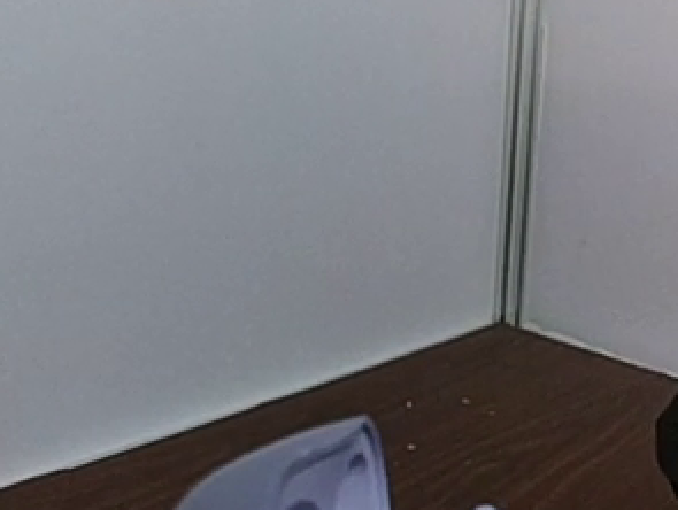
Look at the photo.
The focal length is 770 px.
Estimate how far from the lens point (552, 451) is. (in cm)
Roughly 65.3 cm.

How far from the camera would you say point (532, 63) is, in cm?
Its depth is about 97.3 cm.

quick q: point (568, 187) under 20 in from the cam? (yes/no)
No

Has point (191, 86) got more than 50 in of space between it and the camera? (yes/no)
No

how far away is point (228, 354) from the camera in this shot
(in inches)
Close to 30.1 in.

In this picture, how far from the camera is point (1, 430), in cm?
Its depth is about 61.7 cm.

